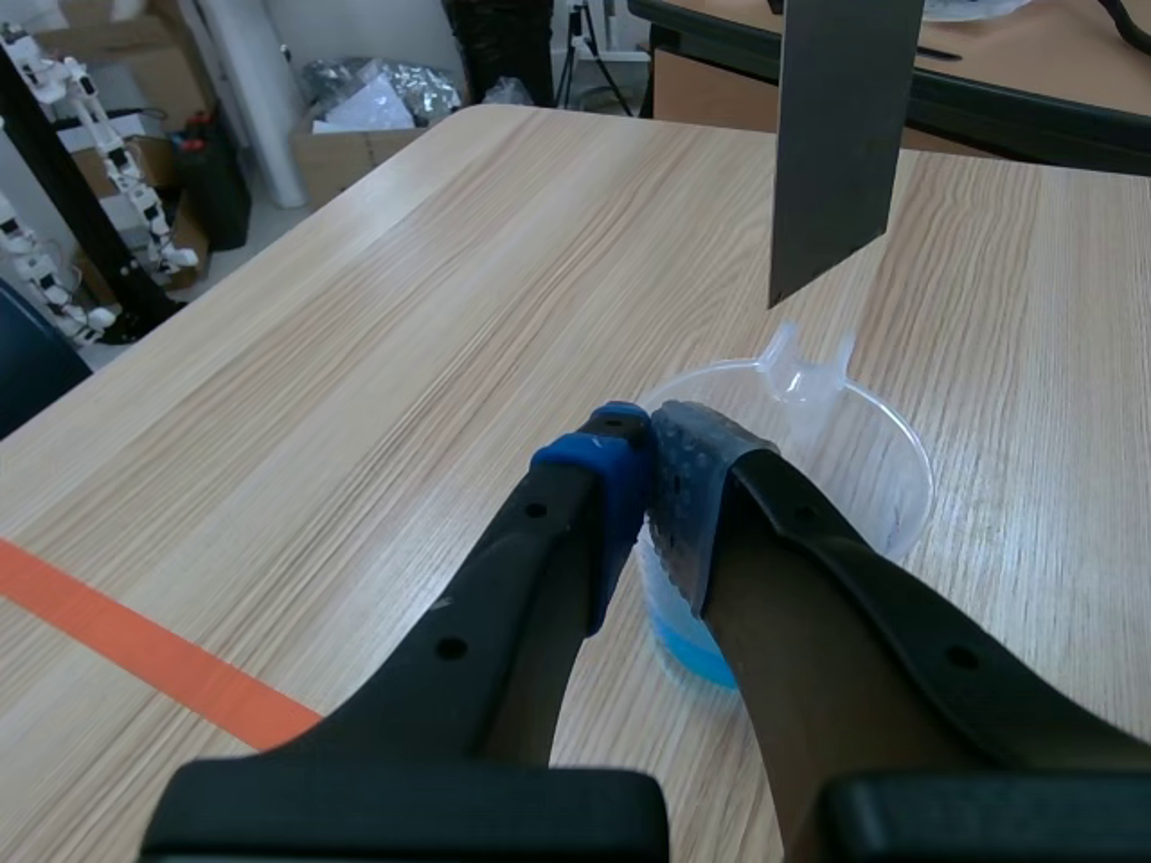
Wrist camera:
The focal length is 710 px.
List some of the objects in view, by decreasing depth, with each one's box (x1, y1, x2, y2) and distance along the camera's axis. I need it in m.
1. clear plastic bag: [484, 77, 534, 106], 2.192 m
2. clear plastic bag: [302, 58, 462, 128], 2.177 m
3. cardboard box: [291, 113, 426, 209], 2.119 m
4. cardboard box: [36, 0, 216, 131], 1.971 m
5. cardboard box: [74, 196, 210, 306], 1.967 m
6. cardboard box: [58, 113, 180, 198], 1.904 m
7. gray metal plate: [770, 0, 924, 306], 0.147 m

